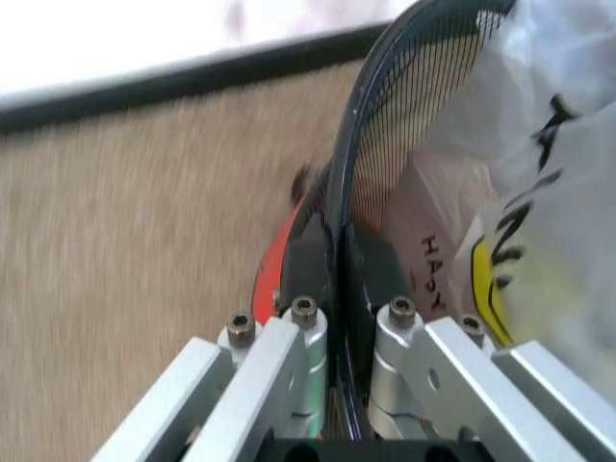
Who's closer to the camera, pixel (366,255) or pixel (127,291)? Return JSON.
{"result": "pixel (366,255)"}
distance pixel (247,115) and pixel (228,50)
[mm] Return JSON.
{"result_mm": 70}
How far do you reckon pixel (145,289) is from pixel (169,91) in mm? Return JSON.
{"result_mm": 187}
